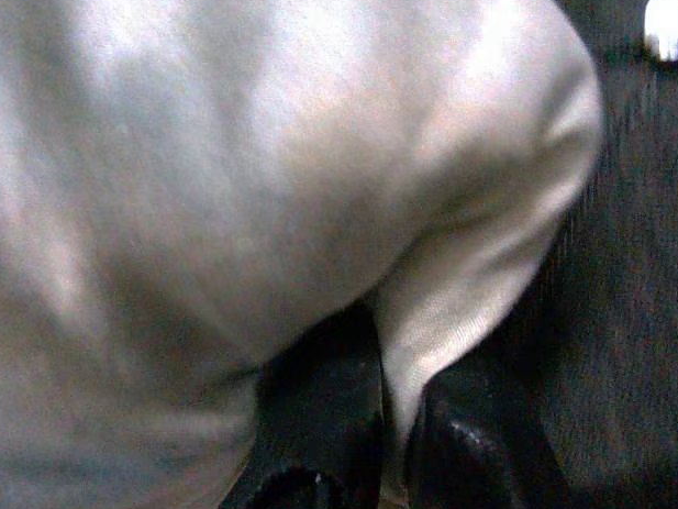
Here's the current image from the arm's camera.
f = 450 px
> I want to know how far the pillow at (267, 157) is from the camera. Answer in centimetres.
5.5
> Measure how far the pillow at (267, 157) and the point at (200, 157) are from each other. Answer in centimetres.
0.8
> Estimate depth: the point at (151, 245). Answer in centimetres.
5.5
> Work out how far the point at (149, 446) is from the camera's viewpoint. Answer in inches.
2.7
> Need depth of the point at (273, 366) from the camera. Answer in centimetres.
6.8
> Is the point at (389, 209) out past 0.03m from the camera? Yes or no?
yes
